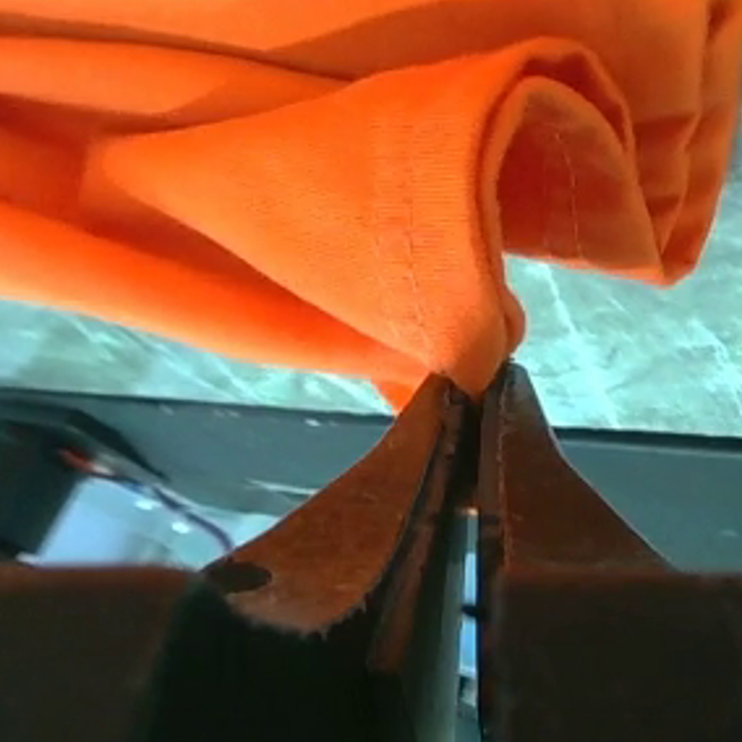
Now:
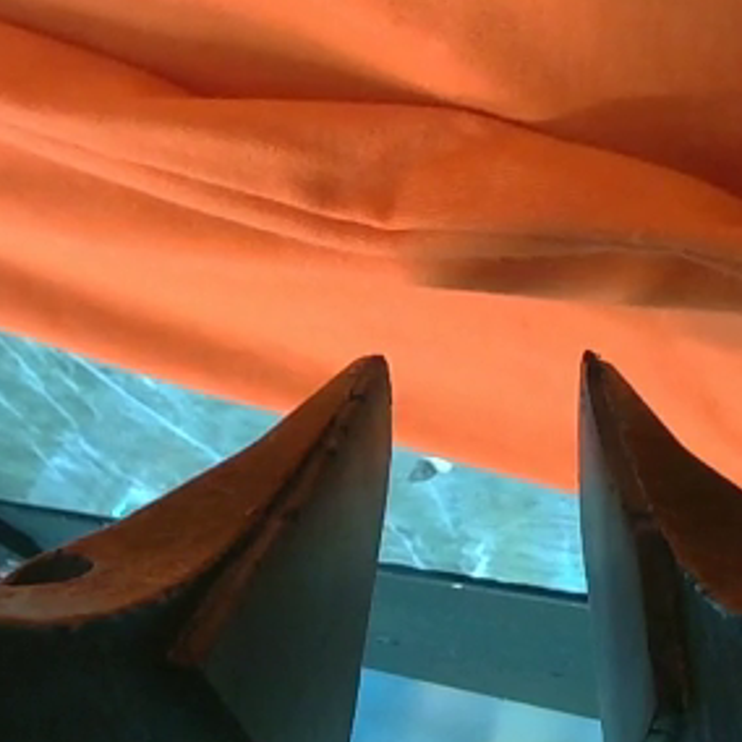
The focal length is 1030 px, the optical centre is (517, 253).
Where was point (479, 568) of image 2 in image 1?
hidden
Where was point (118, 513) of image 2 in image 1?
[171, 391]
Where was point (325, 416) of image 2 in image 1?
on the gripper
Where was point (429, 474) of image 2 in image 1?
hidden
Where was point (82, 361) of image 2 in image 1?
hidden
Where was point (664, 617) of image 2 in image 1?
on the gripper
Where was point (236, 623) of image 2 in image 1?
on the gripper
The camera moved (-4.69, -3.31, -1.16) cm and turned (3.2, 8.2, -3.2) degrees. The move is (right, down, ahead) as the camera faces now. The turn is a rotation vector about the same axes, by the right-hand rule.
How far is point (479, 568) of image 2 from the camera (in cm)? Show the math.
Match in image 1: hidden, so can't triangulate
Depth ≈ 30.2 cm
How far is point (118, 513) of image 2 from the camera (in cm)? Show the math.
Match in image 1: (171, 391)
Lens distortion: small
Without the rotation = (171, 391) rotated by (-3.2, -8.2, 3.2) degrees = (-16, 435)
Shift in x = -16 - 118 = -134 px
Pixels from centre = -16 - 517 = -533 px
Depth = (focal length × move right - pixels from centre × move ahead) / shift = (1030 × (-4.69) - (-533) × (-1.16)) / (-134) = (-4830.7 - 618.28) / (-134) = -5448.98 / (-134) = 40.7 cm
